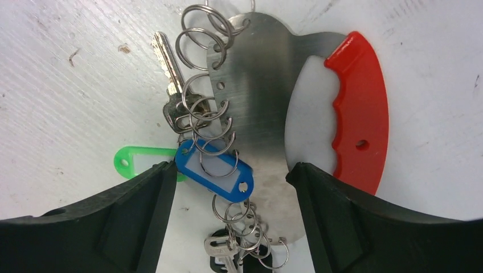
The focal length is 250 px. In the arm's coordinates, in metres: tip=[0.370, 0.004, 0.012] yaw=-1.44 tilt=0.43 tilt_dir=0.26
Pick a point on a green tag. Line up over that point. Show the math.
Green tag: at (134, 160)
Spot straight below the gripper: (234, 166)
Error right in the image ≈ -0.063 m
Error up in the image ≈ 0.001 m
Image right, in the arm's axes = (cos(yaw), sin(yaw)) = (cos(-1.44), sin(-1.44)) = (0.130, -0.991)
Image up, in the arm's axes = (-sin(yaw), cos(yaw)) = (0.991, 0.130)
Move = error right × image right + error up × image up = -0.063 × (0.130, -0.991) + 0.001 × (0.991, 0.130) = (-0.007, 0.063) m
Target = tip + move = (0.370, 0.004) + (-0.007, 0.063) = (0.363, 0.067) m
Distance to move = √((-0.007)² + 0.063²) = 0.063 m
Already lined up (within 0.02 m)? 0.063 ≥ 0.02, so no
